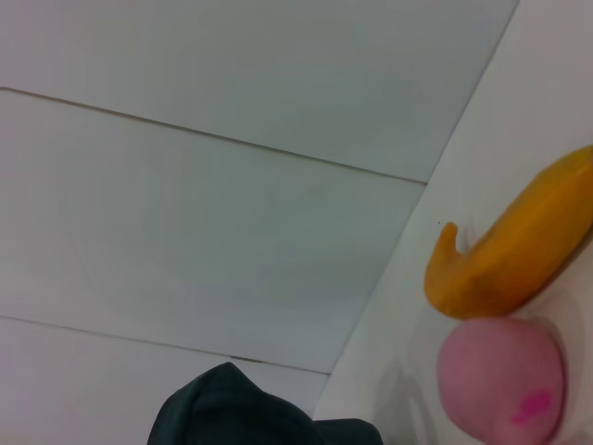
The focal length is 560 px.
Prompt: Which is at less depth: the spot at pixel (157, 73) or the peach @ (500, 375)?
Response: The peach @ (500, 375)

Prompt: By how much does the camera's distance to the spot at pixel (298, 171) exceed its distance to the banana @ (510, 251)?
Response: 25.7 cm

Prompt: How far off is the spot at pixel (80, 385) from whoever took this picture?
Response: 84.4 cm

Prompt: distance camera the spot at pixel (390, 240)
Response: 61.5 cm

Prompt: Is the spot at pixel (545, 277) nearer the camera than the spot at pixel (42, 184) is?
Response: Yes

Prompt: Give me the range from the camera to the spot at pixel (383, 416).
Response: 52.5 cm

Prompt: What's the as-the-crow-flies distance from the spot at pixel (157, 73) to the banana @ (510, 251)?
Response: 32.5 cm

